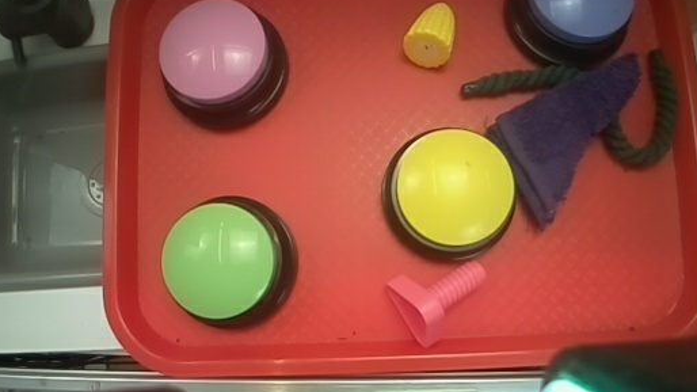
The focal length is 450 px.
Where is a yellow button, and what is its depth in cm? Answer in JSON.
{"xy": [450, 191], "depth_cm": 27.2}
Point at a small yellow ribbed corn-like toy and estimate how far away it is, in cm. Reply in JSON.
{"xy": [430, 37], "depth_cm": 28.7}
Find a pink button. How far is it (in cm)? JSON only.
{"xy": [218, 56], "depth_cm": 27.5}
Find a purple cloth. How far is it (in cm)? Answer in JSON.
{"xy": [563, 132], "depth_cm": 28.8}
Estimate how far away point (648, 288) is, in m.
0.300
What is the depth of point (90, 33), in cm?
31.1
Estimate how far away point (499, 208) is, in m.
0.276
